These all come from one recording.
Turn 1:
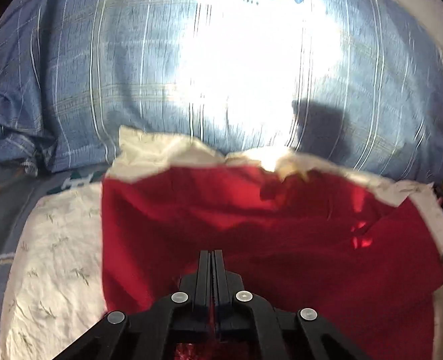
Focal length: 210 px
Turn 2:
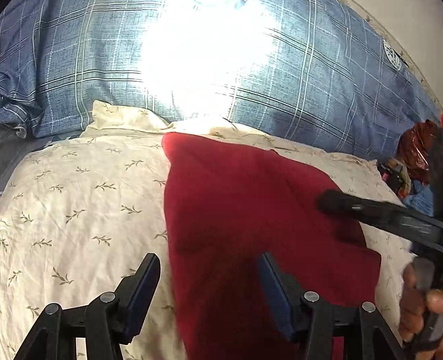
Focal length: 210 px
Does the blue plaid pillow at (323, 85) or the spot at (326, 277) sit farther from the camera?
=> the blue plaid pillow at (323, 85)
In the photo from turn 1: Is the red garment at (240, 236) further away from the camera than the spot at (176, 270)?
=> yes
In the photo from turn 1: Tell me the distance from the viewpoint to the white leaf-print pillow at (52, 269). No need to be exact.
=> 138 mm
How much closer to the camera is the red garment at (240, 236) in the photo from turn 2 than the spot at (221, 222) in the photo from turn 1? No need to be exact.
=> 44 mm
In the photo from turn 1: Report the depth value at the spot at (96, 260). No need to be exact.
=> 156 mm
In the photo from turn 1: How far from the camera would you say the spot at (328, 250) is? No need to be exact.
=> 176 mm
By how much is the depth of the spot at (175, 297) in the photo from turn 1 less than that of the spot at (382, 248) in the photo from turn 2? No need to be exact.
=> 187 mm
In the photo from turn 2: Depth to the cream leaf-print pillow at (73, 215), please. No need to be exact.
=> 178 mm
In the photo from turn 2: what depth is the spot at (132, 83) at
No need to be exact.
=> 322 mm
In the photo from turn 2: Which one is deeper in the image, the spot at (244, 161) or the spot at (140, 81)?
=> the spot at (140, 81)
